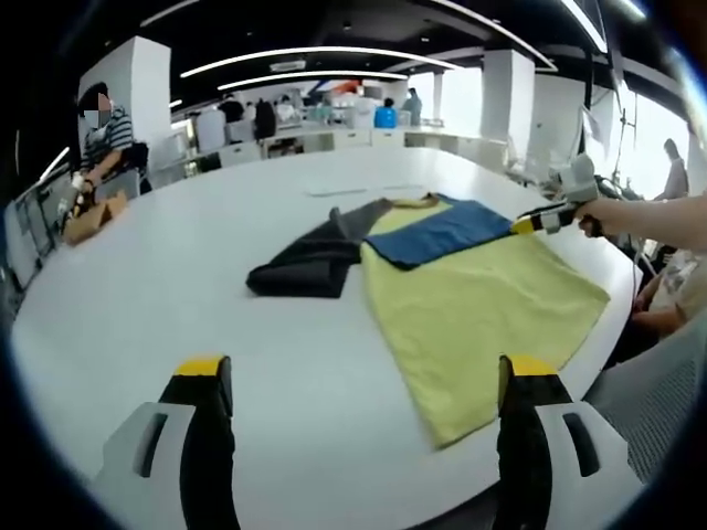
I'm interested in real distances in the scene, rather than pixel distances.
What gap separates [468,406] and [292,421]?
14.4cm

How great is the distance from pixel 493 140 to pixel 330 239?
3344 mm

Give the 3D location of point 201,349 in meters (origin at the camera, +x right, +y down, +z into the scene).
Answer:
(-0.174, 0.095, 0.195)

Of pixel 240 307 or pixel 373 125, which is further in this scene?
pixel 373 125

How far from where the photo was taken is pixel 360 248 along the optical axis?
334mm

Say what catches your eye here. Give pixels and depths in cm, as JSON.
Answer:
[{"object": "bare table", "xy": [166, 287], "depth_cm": 27.4}, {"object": "dark grey sleeve", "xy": [304, 265], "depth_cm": 28.2}, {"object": "garment", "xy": [475, 304], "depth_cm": 24.8}]

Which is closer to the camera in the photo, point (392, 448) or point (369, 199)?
point (392, 448)

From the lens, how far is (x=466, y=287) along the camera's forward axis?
0.892 feet

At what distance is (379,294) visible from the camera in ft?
0.876

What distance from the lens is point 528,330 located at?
0.683ft

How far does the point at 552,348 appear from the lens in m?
0.182

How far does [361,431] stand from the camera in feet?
0.470

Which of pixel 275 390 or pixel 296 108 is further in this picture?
pixel 296 108

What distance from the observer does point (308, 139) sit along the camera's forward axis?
4.053 meters

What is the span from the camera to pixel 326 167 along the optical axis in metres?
0.744

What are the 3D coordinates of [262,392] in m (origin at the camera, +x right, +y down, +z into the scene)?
(-0.087, 0.114, 0.166)

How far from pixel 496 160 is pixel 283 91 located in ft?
17.373

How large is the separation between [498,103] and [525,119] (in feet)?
1.849
